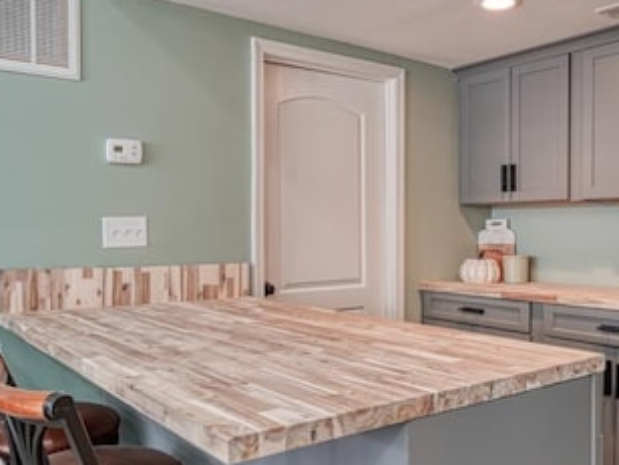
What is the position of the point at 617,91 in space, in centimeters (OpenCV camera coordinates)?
(149, -68, 285)

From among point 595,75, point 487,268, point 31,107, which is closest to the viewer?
point 31,107

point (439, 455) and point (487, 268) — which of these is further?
point (487, 268)

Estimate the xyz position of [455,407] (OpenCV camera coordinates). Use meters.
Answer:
(0.26, 0.31, 1.07)

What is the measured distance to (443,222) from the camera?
3694 mm

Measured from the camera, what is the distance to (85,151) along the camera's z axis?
2597mm

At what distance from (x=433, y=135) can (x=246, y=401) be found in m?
2.87

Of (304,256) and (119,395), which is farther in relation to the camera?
(304,256)

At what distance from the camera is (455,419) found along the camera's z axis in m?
1.11

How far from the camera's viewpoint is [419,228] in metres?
3.59

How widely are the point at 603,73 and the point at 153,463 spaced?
2620mm

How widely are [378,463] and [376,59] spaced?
2.67 meters

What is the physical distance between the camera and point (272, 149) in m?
3.12

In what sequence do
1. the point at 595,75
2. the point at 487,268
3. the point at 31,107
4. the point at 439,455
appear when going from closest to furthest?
the point at 439,455
the point at 31,107
the point at 595,75
the point at 487,268

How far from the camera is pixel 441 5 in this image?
2659 mm

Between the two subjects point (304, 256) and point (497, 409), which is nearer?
point (497, 409)

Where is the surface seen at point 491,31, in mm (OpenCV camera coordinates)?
(901, -986, 2990)

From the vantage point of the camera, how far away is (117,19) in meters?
2.67

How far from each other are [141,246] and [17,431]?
1616 mm

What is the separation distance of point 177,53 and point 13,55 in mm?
625

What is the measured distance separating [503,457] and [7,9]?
2.29m

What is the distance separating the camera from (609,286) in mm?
3179

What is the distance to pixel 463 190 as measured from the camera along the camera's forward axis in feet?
12.2
